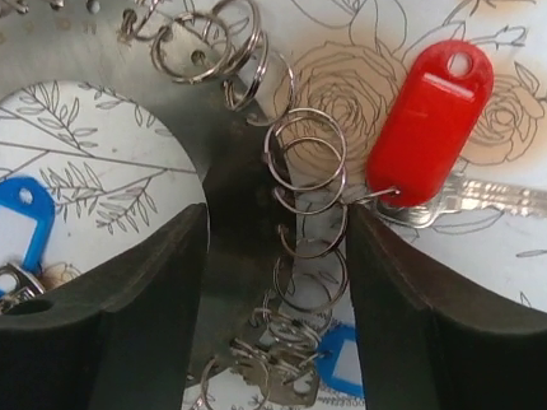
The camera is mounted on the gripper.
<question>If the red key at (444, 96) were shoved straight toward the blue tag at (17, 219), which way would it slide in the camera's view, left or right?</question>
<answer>Left</answer>
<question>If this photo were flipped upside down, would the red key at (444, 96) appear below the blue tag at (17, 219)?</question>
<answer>Yes</answer>
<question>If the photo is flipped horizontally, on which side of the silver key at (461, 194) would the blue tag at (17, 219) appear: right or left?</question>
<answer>Right</answer>
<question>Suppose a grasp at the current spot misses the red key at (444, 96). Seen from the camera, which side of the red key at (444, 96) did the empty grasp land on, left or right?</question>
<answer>Left</answer>
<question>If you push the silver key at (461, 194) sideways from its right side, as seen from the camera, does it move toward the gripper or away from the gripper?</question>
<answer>Toward the gripper</answer>
